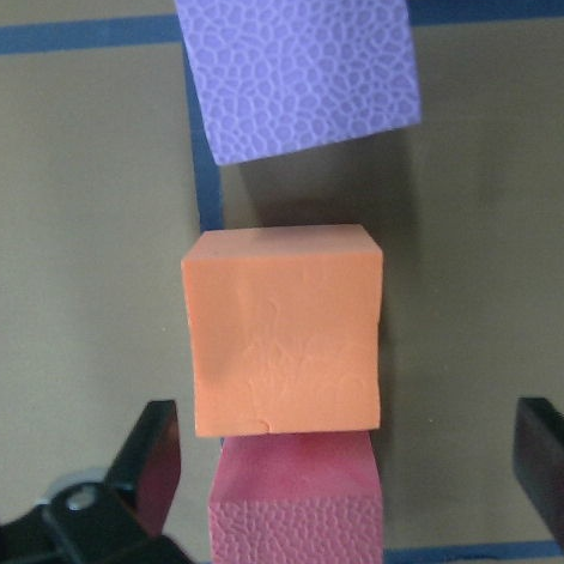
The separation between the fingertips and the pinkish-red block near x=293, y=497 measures 5 centimetres.
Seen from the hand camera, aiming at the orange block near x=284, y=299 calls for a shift up.
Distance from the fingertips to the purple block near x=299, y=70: 9 centimetres.
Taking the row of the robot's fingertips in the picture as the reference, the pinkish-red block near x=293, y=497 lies below it.
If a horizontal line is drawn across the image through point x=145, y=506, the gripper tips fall above it.
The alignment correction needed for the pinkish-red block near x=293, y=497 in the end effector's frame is 2 centimetres left and 4 centimetres down.
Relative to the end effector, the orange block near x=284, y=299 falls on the left.
